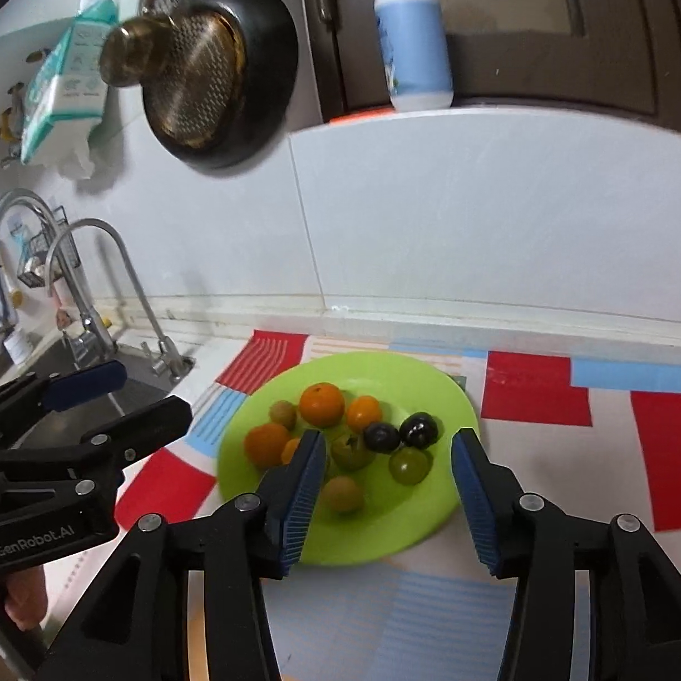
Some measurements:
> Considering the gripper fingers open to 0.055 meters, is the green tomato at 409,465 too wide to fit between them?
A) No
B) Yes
A
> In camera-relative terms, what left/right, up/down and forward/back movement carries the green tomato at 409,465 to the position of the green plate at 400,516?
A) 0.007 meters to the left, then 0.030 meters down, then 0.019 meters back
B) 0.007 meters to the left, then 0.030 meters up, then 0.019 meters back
A
